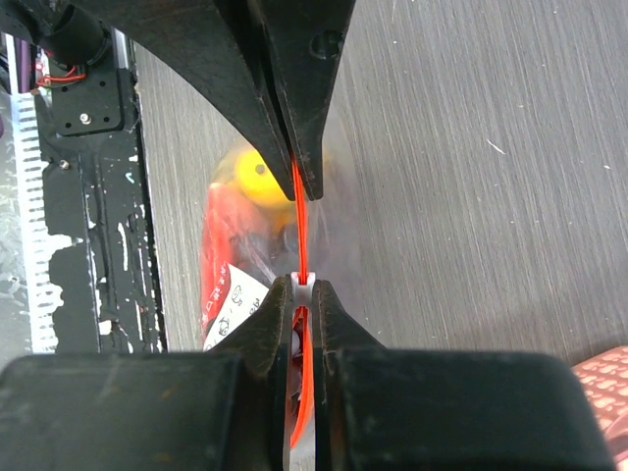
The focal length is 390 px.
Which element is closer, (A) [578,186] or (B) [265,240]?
(B) [265,240]

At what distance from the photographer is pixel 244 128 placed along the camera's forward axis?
0.379 ft

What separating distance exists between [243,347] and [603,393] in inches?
13.74

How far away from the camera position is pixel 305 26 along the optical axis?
8.2 cm

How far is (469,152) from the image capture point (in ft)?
1.358

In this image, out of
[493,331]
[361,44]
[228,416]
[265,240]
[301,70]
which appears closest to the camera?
[228,416]

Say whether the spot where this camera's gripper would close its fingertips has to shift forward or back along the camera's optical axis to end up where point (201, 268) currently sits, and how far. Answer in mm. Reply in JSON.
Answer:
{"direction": "forward", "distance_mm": 246}

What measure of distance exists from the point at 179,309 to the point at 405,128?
306 millimetres

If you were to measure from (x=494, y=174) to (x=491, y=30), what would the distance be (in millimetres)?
166

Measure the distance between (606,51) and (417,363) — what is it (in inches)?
21.98

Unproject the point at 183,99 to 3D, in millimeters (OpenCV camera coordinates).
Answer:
(-136, -152, 415)

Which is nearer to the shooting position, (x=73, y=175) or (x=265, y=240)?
(x=265, y=240)

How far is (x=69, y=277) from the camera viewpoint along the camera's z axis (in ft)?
1.285

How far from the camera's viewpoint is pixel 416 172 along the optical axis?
0.411 metres

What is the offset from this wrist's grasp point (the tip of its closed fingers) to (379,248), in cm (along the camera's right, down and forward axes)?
(7.6, -0.9, 25.2)

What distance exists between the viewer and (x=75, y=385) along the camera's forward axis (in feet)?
0.108

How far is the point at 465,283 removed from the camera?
1.310 ft

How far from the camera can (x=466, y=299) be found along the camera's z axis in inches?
15.65

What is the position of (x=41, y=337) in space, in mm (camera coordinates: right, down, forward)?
(-270, 98, 385)

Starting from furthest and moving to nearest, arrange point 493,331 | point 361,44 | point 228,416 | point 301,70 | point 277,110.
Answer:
1. point 361,44
2. point 493,331
3. point 277,110
4. point 301,70
5. point 228,416

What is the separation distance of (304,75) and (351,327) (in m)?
0.065

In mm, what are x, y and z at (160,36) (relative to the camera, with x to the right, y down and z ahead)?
(-30, -41, 77)

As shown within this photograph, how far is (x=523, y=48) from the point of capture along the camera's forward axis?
0.428m

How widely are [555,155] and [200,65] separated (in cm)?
44.2

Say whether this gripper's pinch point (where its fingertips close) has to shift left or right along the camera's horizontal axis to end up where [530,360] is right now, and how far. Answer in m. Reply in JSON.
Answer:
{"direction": "right", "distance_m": 0.022}

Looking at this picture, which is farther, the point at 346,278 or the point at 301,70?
the point at 346,278

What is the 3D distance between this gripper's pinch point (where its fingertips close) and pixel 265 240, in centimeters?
9.8
